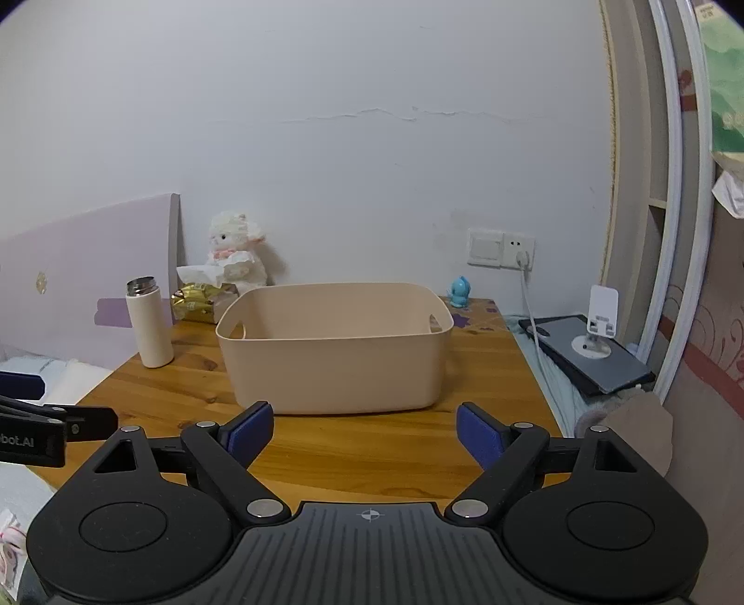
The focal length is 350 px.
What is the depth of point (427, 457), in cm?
36.9
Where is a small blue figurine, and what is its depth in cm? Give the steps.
Location: (461, 286)
Endpoints: (456, 307), (463, 276)
Apparent span = sqrt((463 - 456)^2 + (307 - 276)^2) = 32 px
Physical span: about 7.4 cm
Distance = focal length * physical span / apparent span = 350 * 7.4 / 32 = 80.9 cm
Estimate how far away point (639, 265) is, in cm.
71.6
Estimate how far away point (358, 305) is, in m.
0.571
